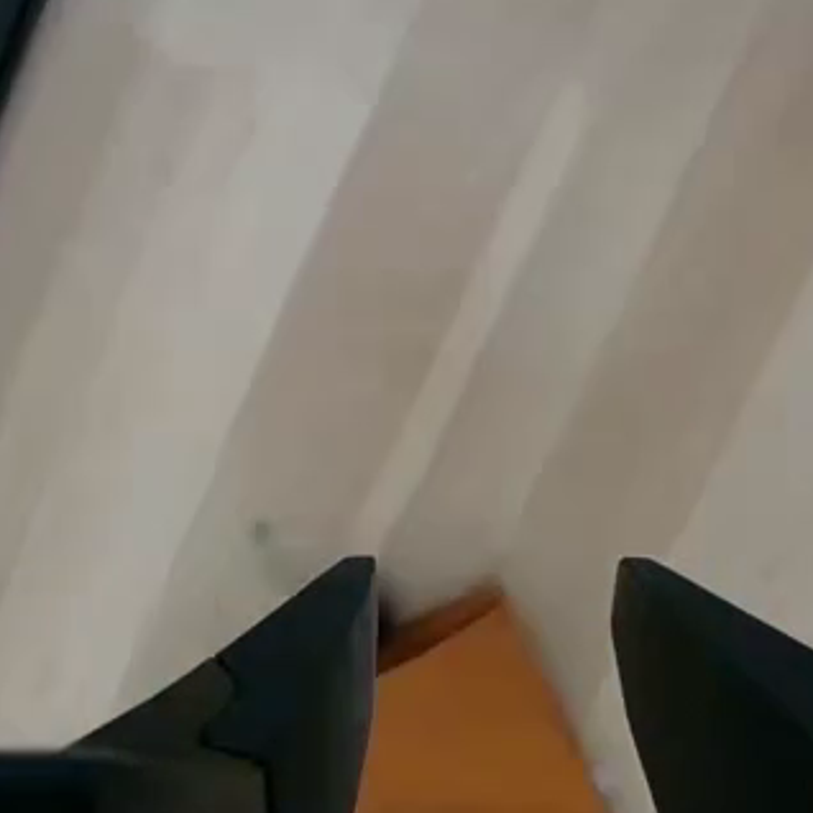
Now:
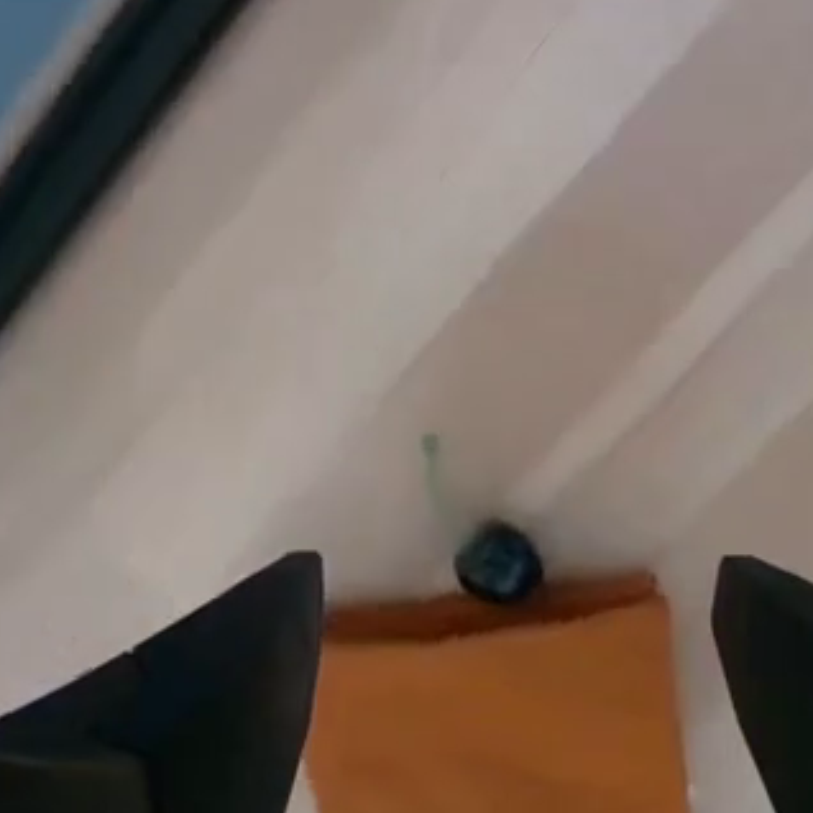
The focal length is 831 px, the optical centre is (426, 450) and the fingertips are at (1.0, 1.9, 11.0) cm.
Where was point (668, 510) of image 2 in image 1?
[493, 520]
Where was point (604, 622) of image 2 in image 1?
[463, 640]
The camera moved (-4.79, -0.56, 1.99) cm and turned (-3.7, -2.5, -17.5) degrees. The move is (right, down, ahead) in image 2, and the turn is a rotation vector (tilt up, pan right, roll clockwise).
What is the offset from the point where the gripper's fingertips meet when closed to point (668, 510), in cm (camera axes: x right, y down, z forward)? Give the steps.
Same point in image 1: (493, 520)
Lens distortion: small
With the camera's turn undone = (493, 520) rotated by (3.7, 2.5, 17.5) degrees = (513, 490)
Parallax in x = 513 - 668 = -155 px
Pixels from centre = 513 - 426 = 87 px
Depth = (focal length * move right - pixels from centre * move ahead) / parallax = (831 * (-4.79) - 87 * 1.99) / (-155) = (-3980.49 - 173.13) / (-155) = -4153.62 / (-155) = 26.8 cm
Right of the camera = (x - centre x) * depth / focal length = (668 - 426) * 26.8 / 831 = 7.8 cm
Down from the camera = (y - centre y) * depth / focal length = (510 - 450) * 26.8 / 831 = 1.9 cm
From the fingertips = (right, down, depth) - fingertips = (7.8, 1.9, 26.8) - (1.0, 1.9, 11.0) = (6.8, 0.0, 15.8) cm
Between the fingers? no
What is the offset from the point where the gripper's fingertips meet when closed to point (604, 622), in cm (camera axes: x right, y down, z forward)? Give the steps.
Same point in image 1: (463, 640)
Lens distortion: small
With the camera's turn undone = (463, 640) rotated by (3.7, 2.5, 17.5) degrees = (448, 593)
Parallax in x = 448 - 604 = -156 px
Pixels from centre = 448 - 426 = 22 px
Depth = (focal length * move right - pixels from centre * move ahead) / parallax = (831 * (-4.79) - 22 * 1.99) / (-156) = (-3980.49 - 43.78) / (-156) = -4024.27 / (-156) = 25.8 cm
Right of the camera = (x - centre x) * depth / focal length = (604 - 426) * 25.8 / 831 = 5.5 cm
Down from the camera = (y - centre y) * depth / focal length = (622 - 450) * 25.8 / 831 = 5.3 cm
From the fingertips = (right, down, depth) - fingertips = (5.5, 5.3, 25.8) - (1.0, 1.9, 11.0) = (4.5, 3.4, 14.8) cm
Between the fingers? no
